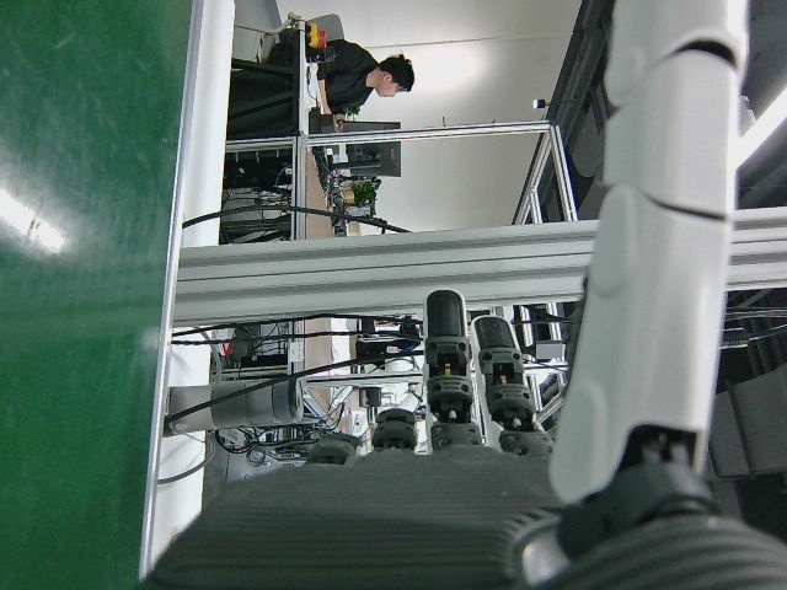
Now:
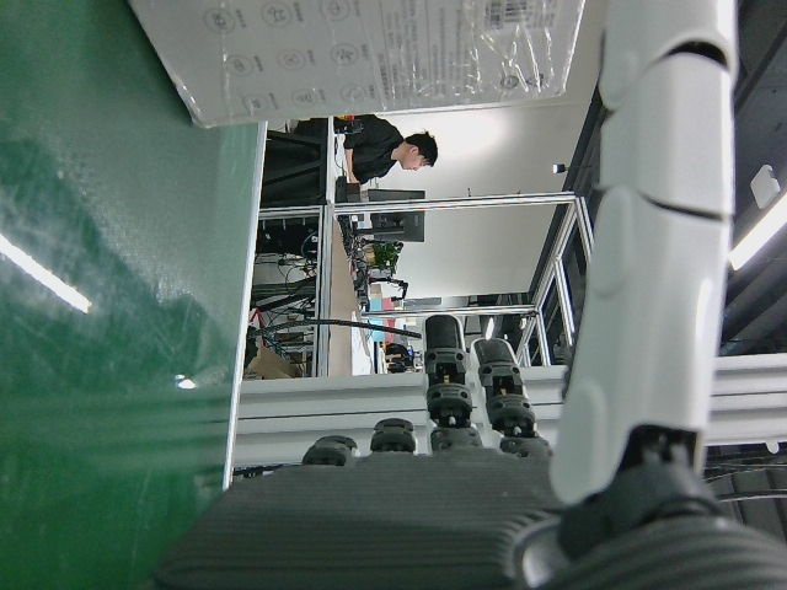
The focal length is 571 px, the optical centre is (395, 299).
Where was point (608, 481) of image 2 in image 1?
on the gripper
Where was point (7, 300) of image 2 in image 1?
out of view
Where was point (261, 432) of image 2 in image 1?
[214, 293]
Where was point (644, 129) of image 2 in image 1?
on the gripper
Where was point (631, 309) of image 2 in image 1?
on the gripper
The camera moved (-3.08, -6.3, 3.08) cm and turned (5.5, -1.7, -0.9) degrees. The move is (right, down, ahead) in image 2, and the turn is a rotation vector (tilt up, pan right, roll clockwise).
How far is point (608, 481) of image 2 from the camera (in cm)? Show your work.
In image 1: it moves with the camera, so can't triangulate
Estimated depth ≈ 6.8 cm
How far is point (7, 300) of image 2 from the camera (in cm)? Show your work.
In image 1: out of view, so can't triangulate
Estimated depth ≈ 12.1 cm
